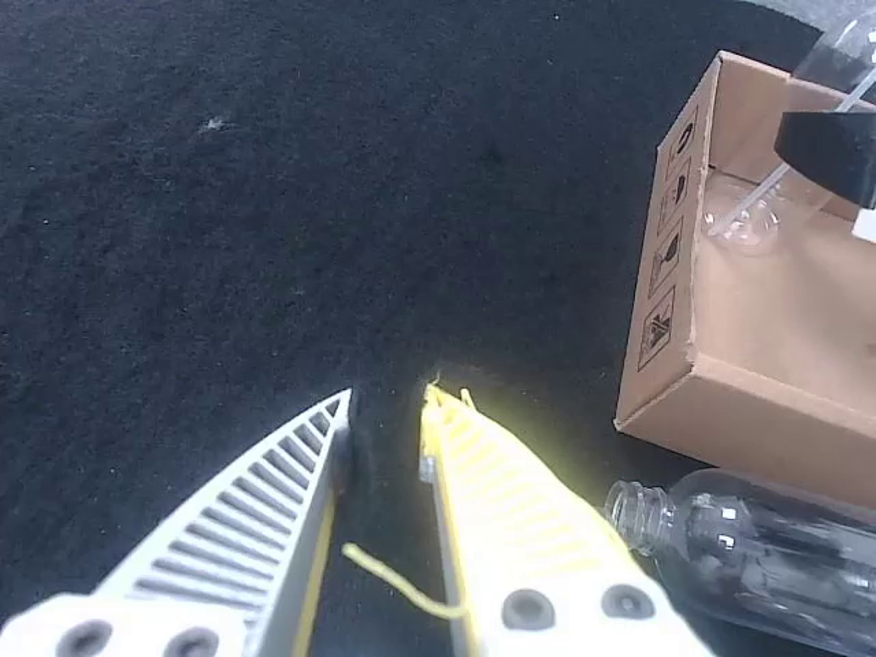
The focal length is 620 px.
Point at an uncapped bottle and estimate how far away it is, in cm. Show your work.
Pixel: (746, 549)
Opposite edges: (728, 620), (767, 485)
Size in the image = sqrt((767 - 728)^2 + (620 - 485)^2) = 141 px
Physical size: about 4.0 cm
Depth = focal length * physical size / size in the image = 620 * 4.0 / 141 = 17.6 cm
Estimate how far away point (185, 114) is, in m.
0.27
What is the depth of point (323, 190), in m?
0.25
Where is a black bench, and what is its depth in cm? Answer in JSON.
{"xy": [207, 205], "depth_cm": 24.3}
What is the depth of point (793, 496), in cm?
18.2
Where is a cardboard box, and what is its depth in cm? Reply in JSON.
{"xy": [685, 303], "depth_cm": 19.6}
